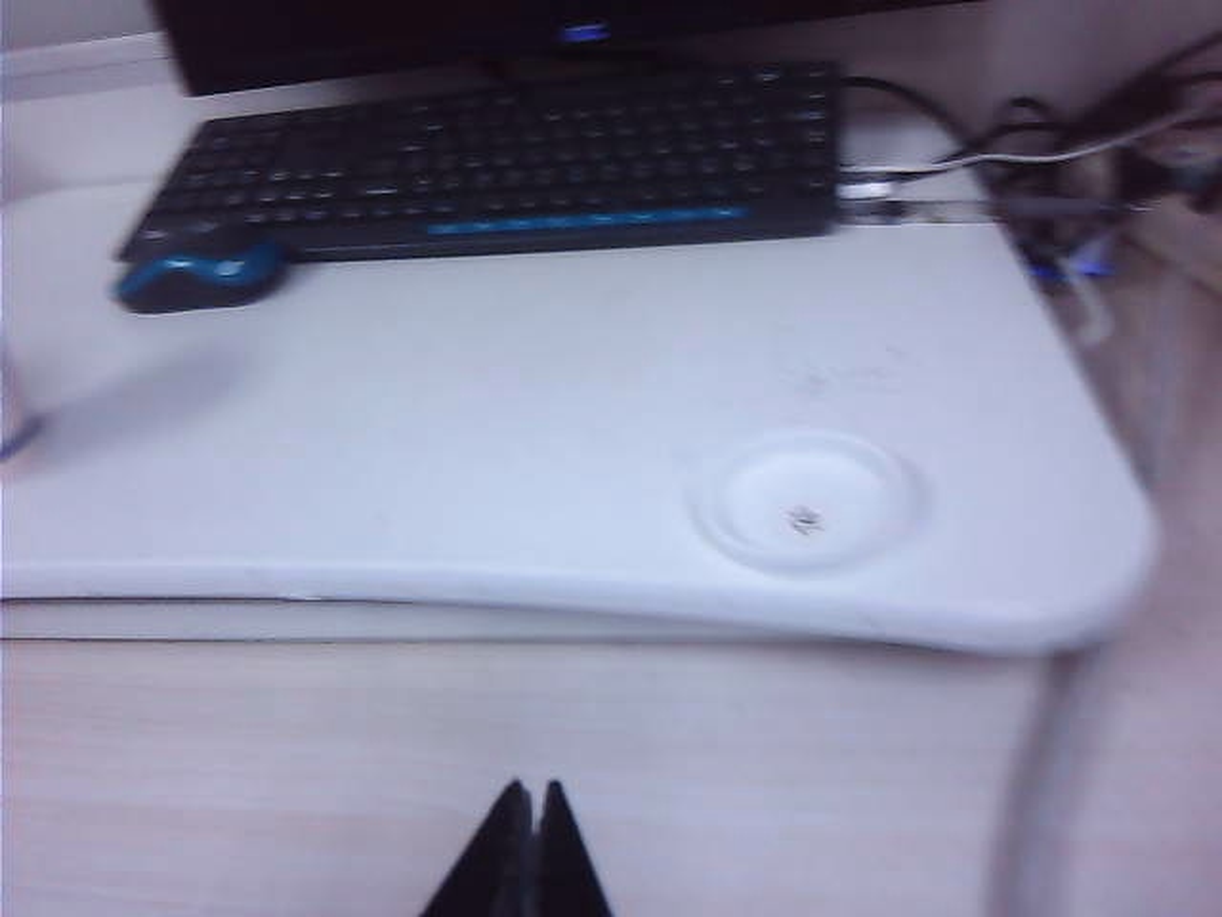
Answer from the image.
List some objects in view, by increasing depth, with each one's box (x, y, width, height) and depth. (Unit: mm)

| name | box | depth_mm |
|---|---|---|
| white plastic lid | [693, 432, 227, 139] | 292 |
| white cable | [1056, 258, 59, 90] | 448 |
| black computer mouse | [115, 225, 173, 88] | 471 |
| black keyboard | [120, 63, 718, 197] | 488 |
| black cable | [842, 76, 128, 69] | 564 |
| black cable | [995, 96, 69, 30] | 573 |

